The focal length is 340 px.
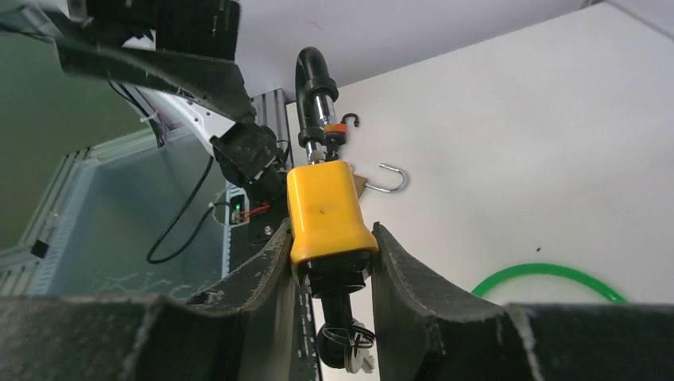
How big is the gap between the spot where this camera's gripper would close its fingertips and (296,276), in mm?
42

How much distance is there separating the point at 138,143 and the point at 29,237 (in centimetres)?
28.1

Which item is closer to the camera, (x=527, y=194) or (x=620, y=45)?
(x=527, y=194)

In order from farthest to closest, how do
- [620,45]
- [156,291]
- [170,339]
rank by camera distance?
1. [620,45]
2. [156,291]
3. [170,339]

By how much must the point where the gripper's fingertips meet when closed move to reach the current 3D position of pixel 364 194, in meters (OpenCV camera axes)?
(0.041, -0.010, 0.402)

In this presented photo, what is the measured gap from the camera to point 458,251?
45.5 cm

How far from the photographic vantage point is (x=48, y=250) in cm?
64.8

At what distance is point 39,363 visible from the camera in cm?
3.0

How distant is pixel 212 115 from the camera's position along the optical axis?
0.479 metres

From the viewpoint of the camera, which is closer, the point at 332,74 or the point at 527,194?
the point at 527,194

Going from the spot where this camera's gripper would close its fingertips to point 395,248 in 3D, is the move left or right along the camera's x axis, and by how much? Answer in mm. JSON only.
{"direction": "right", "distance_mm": 19}

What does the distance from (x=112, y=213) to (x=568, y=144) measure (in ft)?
2.687

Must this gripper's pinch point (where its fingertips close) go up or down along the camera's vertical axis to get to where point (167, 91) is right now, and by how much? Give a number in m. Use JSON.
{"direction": "up", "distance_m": 0.076}

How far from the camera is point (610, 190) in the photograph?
1.494 feet

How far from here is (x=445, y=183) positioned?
0.526 metres

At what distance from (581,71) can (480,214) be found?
14.18 inches

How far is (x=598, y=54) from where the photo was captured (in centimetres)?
62.0

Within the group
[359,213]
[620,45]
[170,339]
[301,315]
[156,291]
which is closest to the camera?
[170,339]

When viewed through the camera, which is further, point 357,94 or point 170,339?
point 357,94

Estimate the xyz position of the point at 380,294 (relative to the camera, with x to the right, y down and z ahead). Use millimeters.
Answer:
(12, 32, 105)

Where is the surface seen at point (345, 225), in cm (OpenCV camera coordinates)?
(0.2, 1.1, 10.7)

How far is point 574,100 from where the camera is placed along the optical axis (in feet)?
1.859

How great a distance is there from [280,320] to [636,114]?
0.656 m

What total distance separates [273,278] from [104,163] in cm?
88.5

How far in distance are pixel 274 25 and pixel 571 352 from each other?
76.8 centimetres

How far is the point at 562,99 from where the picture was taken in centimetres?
57.5

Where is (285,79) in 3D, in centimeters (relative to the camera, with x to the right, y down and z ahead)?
(-12.5, -25.6, 79.0)
